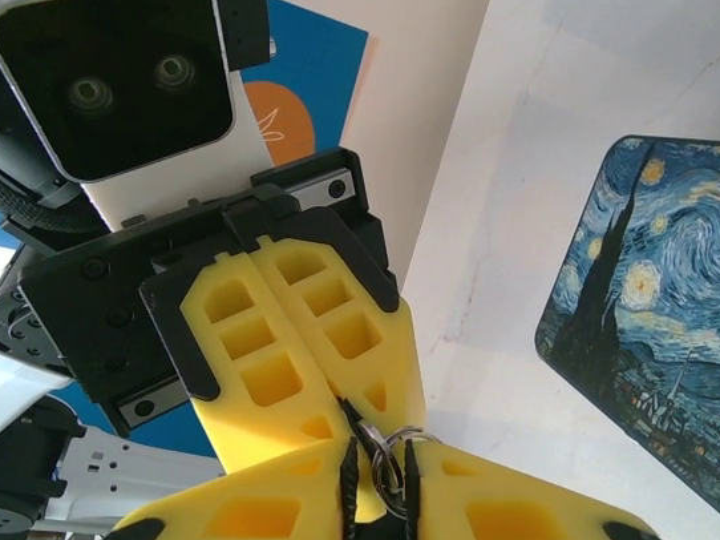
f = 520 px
The distance between the lens and the little silvery padlock @ (383, 467) is 94 mm.
The spot at pixel (516, 365) appears at a camera distance of 439 mm.
Seen from the camera, the spot at pixel (230, 11) lies at a depth of 118 mm.
Ranking the spot at pixel (558, 164) and the spot at pixel (688, 168) by depth, the farther comes out as the spot at pixel (558, 164).
A string stretched from the spot at pixel (331, 470) to the little silvery padlock @ (383, 467) would measure 20 mm.
Along the camera's viewing axis, the spot at pixel (331, 470) is 76 mm out.
Checking the spot at pixel (660, 353) against the spot at pixel (514, 351), the one with less depth is the spot at pixel (660, 353).
